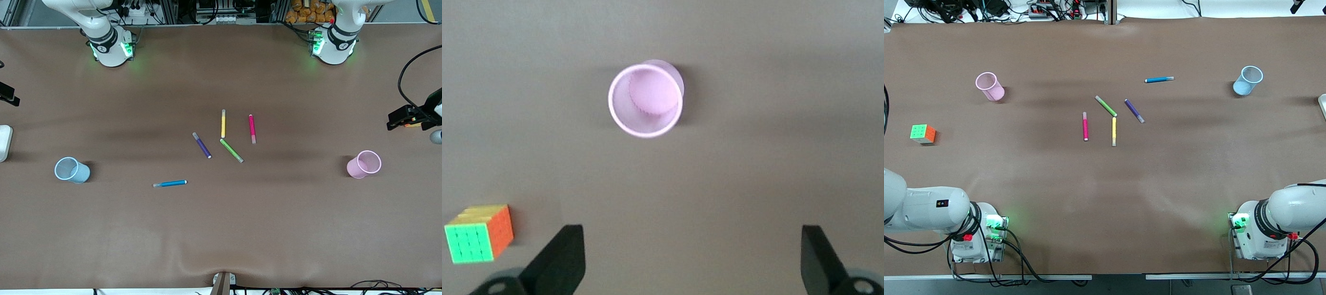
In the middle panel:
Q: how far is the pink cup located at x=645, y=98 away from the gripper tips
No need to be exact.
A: Approximately 16 in
